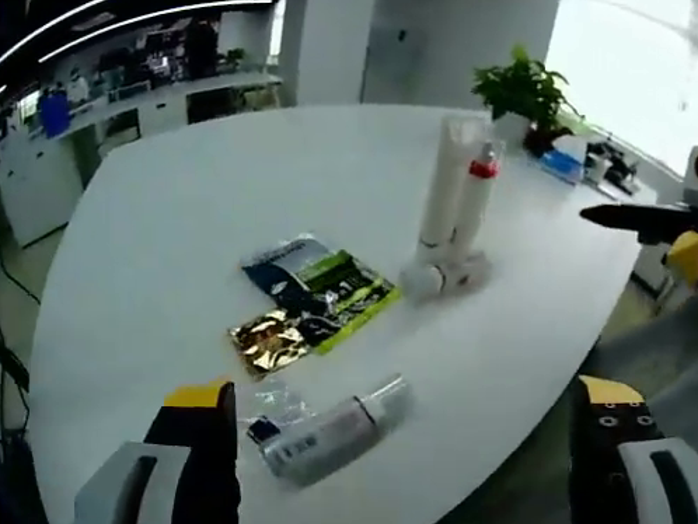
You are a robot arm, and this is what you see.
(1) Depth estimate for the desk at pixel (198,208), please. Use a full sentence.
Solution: From the lens, the desk at pixel (198,208) is about 438 millimetres away.
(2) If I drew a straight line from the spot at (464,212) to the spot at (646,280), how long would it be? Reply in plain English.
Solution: Straight-line distance, the spot at (464,212) to the spot at (646,280): 2236 millimetres.
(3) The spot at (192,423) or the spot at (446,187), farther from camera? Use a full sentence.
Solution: Measured from the camera, the farther of the spot at (192,423) and the spot at (446,187) is the spot at (446,187).
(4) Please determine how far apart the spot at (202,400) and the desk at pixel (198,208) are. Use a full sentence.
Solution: distance from the spot at (202,400) to the desk at pixel (198,208) is roughly 422 millimetres
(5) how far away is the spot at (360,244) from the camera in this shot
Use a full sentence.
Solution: Judging by eye, the spot at (360,244) is 385 millimetres from the camera.
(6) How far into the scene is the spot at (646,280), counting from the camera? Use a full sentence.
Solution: Along the camera's viewing axis, the spot at (646,280) is 1324 millimetres out.
